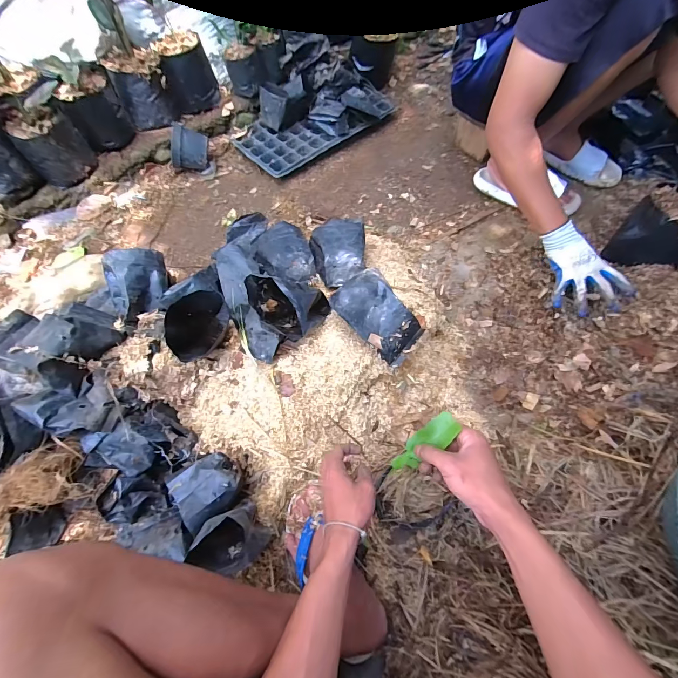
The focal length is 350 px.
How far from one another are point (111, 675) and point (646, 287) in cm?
102.3

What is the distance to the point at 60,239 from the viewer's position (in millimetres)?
1009

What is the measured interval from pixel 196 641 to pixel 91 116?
4.256 ft

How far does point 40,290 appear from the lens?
35.21 inches

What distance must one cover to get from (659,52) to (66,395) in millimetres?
1456

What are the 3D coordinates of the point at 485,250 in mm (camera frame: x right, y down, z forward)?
(379, -230, 904)

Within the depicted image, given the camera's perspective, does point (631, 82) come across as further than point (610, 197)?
No

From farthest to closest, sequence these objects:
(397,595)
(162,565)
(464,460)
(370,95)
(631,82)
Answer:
(370,95), (631,82), (397,595), (464,460), (162,565)

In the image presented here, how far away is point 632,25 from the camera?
570 mm

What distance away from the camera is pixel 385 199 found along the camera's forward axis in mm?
1045

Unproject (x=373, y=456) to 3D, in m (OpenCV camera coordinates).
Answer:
(0.065, 0.218, 0.648)

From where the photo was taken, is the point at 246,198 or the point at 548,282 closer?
the point at 548,282

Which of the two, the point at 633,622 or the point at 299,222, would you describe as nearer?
the point at 633,622

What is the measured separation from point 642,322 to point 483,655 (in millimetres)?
665

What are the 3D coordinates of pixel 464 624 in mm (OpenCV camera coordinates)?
(175, 399, 487)

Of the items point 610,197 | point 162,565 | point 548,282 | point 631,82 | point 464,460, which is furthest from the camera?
point 610,197

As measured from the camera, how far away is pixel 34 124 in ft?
3.001

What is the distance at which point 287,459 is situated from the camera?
1.973 ft

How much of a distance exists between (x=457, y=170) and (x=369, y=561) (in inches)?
43.40

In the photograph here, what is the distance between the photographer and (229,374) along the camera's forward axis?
0.656 metres

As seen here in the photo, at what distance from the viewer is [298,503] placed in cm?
60.1

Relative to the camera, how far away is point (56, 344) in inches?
21.96

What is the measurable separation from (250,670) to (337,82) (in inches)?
55.23
